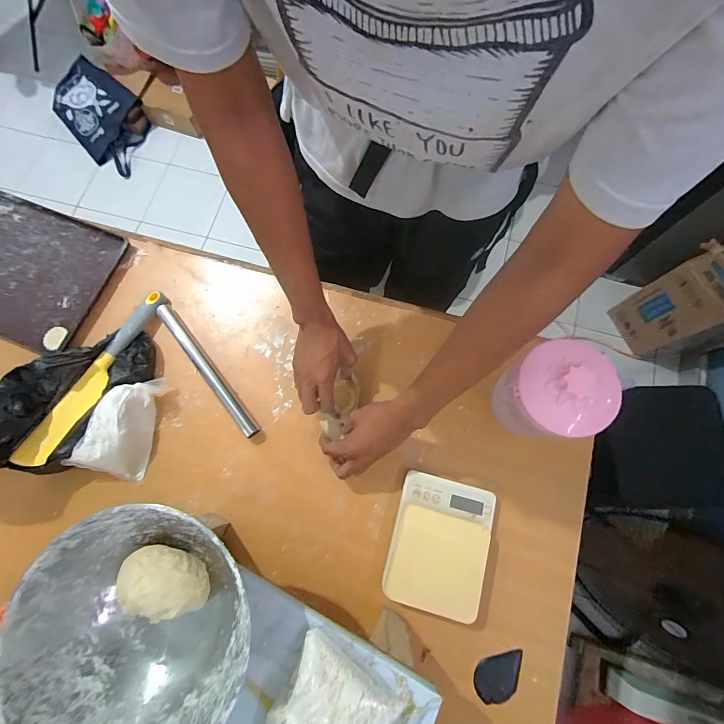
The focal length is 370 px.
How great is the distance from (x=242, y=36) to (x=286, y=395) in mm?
445

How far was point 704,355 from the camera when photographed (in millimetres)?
1212

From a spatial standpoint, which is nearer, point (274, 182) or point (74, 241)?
point (274, 182)

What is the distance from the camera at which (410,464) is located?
569 mm

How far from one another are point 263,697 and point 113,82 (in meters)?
2.17

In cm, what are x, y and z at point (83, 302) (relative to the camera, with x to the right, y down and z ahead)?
(-49.1, -10.4, 64.3)

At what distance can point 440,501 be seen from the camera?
1.762 feet

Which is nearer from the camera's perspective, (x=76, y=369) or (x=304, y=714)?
(x=304, y=714)

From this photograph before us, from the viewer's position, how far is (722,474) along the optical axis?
2.684 ft

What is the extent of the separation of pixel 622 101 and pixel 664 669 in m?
1.45

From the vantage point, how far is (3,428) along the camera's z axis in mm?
492

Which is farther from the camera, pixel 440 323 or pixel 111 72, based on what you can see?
pixel 111 72

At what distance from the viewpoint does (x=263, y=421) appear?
0.59 metres

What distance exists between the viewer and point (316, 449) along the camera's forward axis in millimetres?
582

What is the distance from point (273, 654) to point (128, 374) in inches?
17.35

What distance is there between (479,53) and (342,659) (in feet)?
1.71

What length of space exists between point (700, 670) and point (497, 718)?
2.911 ft

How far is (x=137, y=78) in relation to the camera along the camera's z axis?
1583mm

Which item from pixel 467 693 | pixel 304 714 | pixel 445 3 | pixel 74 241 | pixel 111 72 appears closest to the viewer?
pixel 445 3

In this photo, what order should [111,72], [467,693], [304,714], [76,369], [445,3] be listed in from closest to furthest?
1. [445,3]
2. [304,714]
3. [467,693]
4. [76,369]
5. [111,72]

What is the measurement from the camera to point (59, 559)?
0.35 m

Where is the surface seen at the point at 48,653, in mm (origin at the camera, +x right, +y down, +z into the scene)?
(-296, 276, 345)

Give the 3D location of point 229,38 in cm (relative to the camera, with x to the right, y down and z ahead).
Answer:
(-9.8, -23.9, 27.0)
